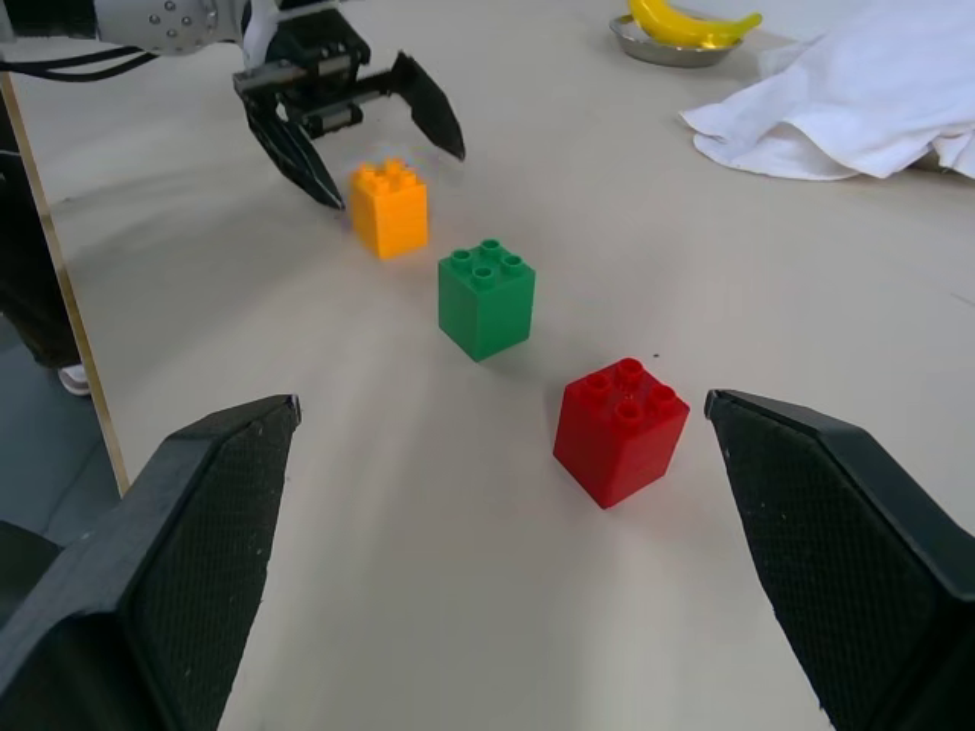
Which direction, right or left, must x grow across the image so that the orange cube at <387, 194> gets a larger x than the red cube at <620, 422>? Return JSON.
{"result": "left"}
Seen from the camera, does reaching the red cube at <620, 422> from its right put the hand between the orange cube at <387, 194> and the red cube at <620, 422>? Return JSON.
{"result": "no"}
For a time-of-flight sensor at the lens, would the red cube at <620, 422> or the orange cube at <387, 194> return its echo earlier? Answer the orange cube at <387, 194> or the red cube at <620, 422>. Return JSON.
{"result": "the red cube"}
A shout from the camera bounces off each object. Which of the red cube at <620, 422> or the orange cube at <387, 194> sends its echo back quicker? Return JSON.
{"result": "the red cube"}
